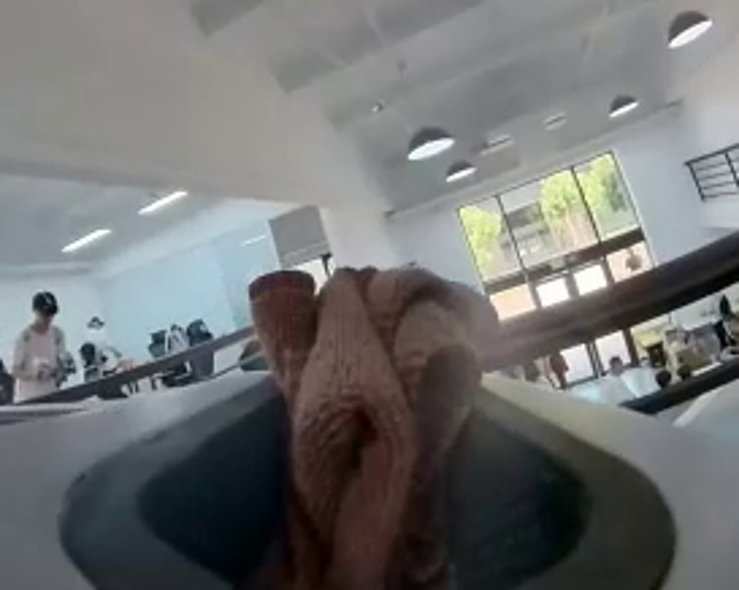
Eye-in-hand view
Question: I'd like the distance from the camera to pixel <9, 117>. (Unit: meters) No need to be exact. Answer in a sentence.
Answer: The camera depth at pixel <9, 117> is 1.6 m.

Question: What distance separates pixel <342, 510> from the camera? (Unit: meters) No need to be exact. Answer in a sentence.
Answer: From the lens, pixel <342, 510> is about 0.1 m away.

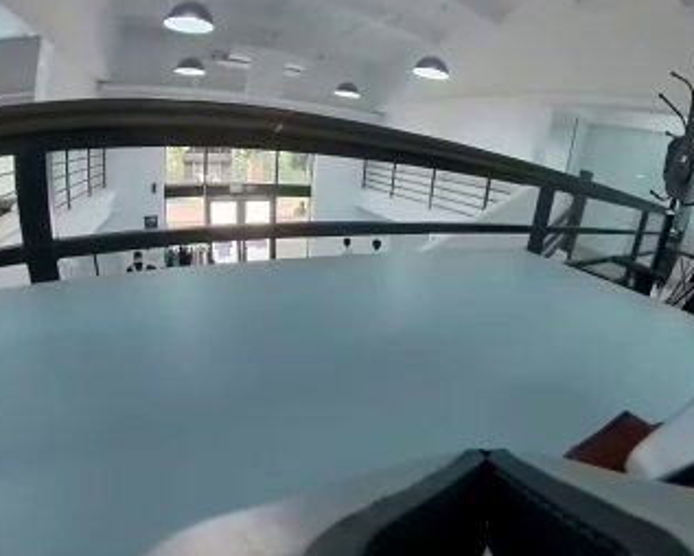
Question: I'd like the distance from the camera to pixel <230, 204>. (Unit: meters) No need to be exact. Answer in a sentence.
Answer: The camera depth at pixel <230, 204> is 7.0 m.

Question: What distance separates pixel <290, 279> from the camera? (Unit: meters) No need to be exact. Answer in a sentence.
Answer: From the lens, pixel <290, 279> is about 0.5 m away.

